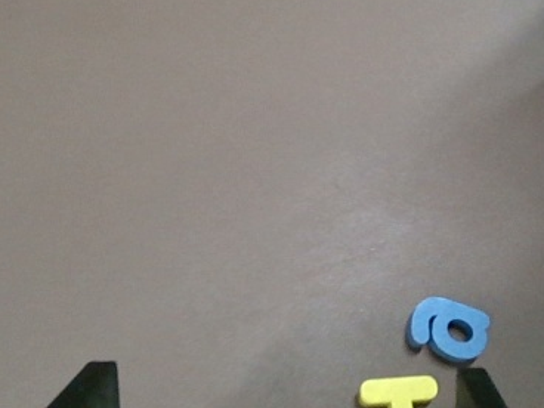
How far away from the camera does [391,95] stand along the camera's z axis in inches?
12.03

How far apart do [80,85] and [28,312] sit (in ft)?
0.390

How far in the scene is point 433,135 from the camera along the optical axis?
29.5cm

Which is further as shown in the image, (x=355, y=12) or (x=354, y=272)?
(x=355, y=12)

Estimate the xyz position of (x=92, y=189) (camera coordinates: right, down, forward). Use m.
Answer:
(-0.082, -0.007, 0.273)

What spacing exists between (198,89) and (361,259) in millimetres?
123

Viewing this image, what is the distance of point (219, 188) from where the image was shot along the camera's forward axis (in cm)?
27.6

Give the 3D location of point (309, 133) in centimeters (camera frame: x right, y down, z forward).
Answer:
(2.0, -3.6, 29.2)

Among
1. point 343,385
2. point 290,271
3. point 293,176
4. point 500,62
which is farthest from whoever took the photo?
point 500,62

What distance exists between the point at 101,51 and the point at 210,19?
6.2cm

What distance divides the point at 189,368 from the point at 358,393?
0.068 m

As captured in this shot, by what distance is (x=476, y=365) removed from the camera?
0.790 ft

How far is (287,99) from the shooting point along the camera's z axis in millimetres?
302

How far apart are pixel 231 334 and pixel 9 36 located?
20.1cm

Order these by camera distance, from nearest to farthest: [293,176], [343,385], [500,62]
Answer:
[343,385], [293,176], [500,62]

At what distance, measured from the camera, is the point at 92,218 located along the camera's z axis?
0.874ft

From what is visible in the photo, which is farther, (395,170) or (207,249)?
(395,170)

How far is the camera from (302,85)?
30.6 cm

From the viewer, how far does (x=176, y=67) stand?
1.012 feet

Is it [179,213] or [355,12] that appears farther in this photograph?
[355,12]

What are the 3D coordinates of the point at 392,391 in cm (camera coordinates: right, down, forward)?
(4.8, 7.4, 22.7)

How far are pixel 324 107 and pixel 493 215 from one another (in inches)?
4.02

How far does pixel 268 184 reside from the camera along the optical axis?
0.278 metres
